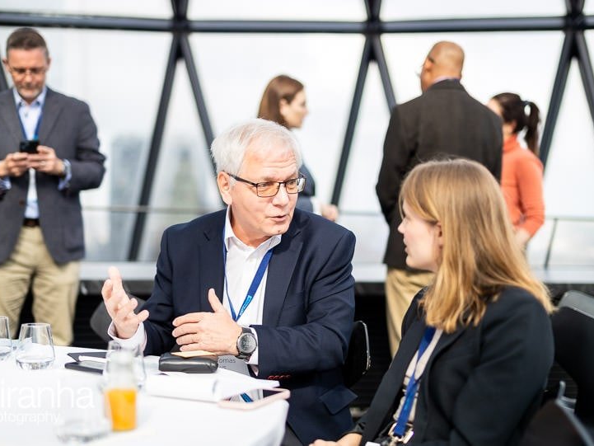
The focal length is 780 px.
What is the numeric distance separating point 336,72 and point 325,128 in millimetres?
550

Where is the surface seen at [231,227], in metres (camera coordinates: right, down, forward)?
(-0.21, 0.01, 2.53)

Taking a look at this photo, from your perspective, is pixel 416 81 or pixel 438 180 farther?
pixel 416 81

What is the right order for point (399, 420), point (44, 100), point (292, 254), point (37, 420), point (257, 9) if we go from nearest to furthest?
point (37, 420) → point (399, 420) → point (292, 254) → point (44, 100) → point (257, 9)

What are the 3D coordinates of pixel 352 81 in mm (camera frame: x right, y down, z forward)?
(534, -1371, 7566)

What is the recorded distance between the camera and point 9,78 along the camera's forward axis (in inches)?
284

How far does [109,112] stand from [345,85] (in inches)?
90.7

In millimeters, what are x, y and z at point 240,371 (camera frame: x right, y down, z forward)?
(-169, 442, 2326)

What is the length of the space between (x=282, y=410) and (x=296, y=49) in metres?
6.17

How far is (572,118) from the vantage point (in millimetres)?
7487

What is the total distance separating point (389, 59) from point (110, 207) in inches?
116

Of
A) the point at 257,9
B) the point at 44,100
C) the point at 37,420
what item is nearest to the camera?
the point at 37,420

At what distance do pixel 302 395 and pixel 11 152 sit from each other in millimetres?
2278

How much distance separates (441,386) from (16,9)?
6304mm

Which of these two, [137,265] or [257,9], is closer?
[137,265]

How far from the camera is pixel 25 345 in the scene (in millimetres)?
1959

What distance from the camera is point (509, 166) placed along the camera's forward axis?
168 inches

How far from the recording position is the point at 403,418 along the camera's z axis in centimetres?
194

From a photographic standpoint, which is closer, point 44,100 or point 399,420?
point 399,420

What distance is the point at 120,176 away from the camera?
7682 millimetres

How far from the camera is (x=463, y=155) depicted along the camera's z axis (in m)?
3.73

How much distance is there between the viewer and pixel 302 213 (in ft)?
8.35

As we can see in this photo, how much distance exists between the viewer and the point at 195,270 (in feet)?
8.07
